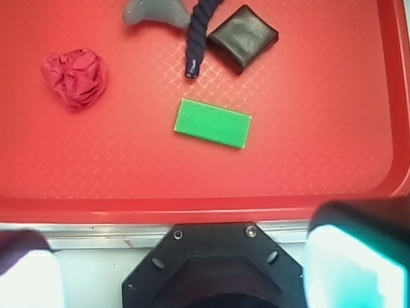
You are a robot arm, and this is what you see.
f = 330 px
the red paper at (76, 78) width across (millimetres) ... 45
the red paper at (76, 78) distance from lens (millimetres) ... 259
